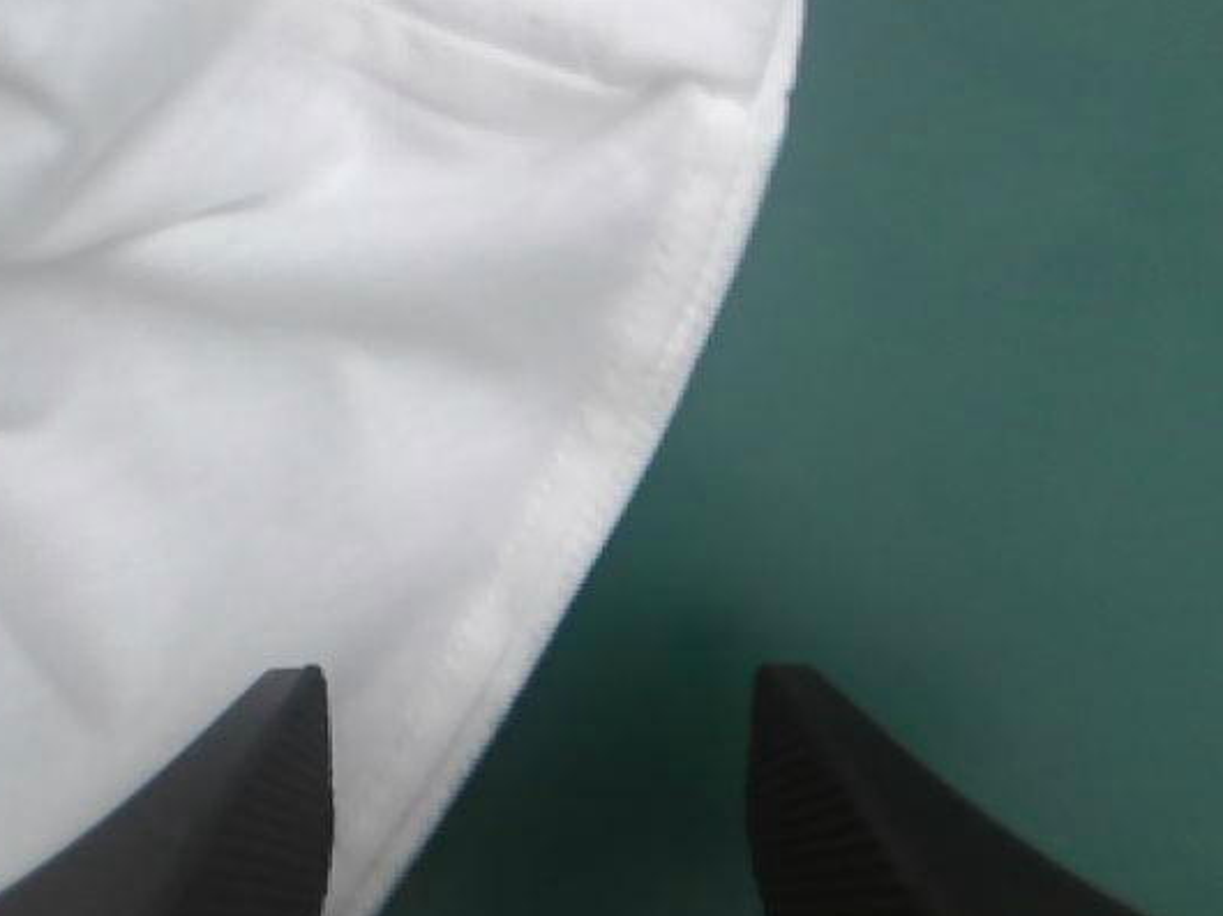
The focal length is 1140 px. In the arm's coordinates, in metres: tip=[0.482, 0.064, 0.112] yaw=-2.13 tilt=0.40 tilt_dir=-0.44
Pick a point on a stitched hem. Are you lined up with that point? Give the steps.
Stitched hem: at (591, 460)
Going straight down, the gripper lands at: (538, 706)
Gap right in the image ≈ 0.006 m
Gap up in the image ≈ 0.031 m
Image right, in the arm's axes = (cos(yaw), sin(yaw)) = (cos(-2.13), sin(-2.13)) = (-0.531, -0.848)
Image up, in the arm's axes = (-sin(yaw), cos(yaw)) = (0.848, -0.531)
Move = gap right * image right + gap up * image up = 0.006 * (-0.531, -0.848) + 0.031 * (0.848, -0.531) = (0.023, -0.022) m
New position = tip + move = (0.482, 0.064) + (0.023, -0.022) = (0.505, 0.042) m
Distance to move = sqrt(0.023^2 + (-0.022)^2) = 0.032 m
Lined up (within 0.02 m)? 0.032 >= 0.02, so no
